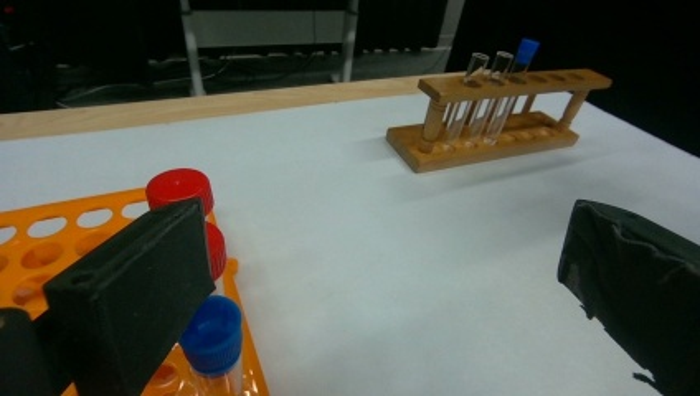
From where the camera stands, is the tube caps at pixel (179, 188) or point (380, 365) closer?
tube caps at pixel (179, 188)
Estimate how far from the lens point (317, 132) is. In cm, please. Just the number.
40.1
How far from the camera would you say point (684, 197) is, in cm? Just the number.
38.9
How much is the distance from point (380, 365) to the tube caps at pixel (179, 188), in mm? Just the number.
153
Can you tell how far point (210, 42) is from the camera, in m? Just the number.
1.586
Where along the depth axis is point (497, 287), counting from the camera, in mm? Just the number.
263
